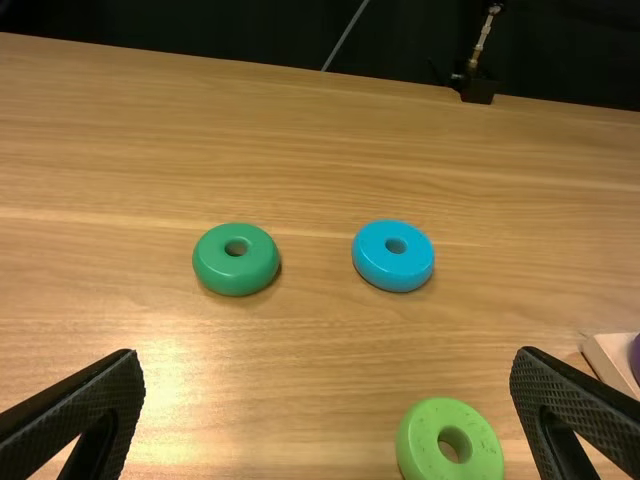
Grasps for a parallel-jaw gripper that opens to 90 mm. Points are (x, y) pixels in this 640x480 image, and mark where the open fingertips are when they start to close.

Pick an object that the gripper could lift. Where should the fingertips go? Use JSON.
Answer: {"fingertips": [[177, 266], [292, 263]]}

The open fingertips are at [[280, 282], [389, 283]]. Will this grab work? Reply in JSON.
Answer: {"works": false, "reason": "finger_hits_object"}

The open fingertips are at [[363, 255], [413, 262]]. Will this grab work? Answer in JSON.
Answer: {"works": false, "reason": "too_narrow"}

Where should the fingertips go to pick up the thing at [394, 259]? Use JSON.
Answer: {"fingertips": [[339, 242], [443, 280]]}

